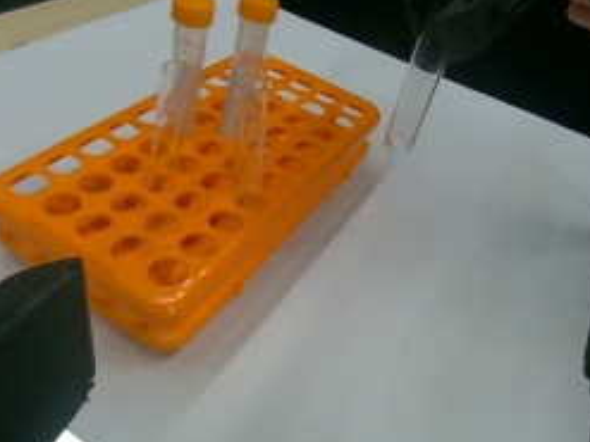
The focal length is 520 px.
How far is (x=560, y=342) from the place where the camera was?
1.039 feet

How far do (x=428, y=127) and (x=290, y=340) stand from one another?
0.886 ft

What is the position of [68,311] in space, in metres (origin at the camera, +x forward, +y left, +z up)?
(0.080, 0.035, -0.014)

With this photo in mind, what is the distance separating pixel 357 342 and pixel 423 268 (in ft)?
0.268

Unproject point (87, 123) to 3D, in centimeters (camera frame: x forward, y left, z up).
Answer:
(38.4, 15.3, 7.2)

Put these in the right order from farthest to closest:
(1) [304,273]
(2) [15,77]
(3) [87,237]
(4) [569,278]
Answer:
(2) [15,77], (4) [569,278], (1) [304,273], (3) [87,237]

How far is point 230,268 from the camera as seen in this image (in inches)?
10.06

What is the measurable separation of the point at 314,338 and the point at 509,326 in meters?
0.127

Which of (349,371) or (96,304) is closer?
(96,304)

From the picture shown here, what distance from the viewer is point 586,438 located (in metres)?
0.271

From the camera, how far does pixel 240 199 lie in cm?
28.6

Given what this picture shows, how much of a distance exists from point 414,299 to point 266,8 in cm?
18.8

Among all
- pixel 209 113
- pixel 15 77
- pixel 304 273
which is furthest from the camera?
pixel 15 77

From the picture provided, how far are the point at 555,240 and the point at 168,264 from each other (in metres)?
0.293

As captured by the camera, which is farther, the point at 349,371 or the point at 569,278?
the point at 569,278

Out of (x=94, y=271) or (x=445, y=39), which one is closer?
(x=445, y=39)

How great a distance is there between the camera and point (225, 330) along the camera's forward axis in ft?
0.904

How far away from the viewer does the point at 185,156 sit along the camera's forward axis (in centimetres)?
30.1

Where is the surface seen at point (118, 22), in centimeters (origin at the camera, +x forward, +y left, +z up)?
(50.6, 17.1, 19.1)

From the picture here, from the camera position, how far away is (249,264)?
0.281 meters

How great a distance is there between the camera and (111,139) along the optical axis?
0.298m

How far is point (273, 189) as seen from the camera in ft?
0.994

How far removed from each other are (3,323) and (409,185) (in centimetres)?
36.3
